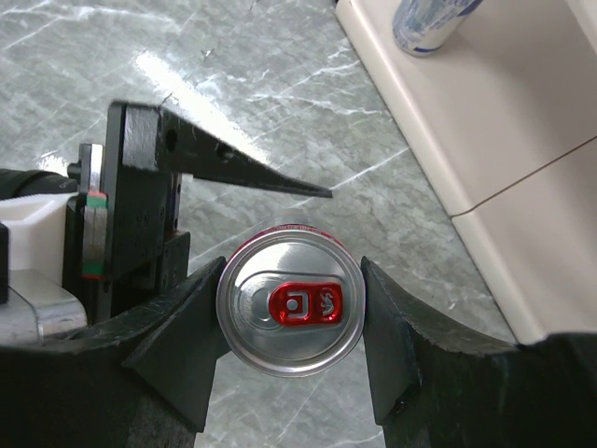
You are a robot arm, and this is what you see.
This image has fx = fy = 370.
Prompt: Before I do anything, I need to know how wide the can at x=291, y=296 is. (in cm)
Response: approximately 5.1 centimetres

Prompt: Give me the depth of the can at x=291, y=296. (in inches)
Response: approximately 4.9 inches

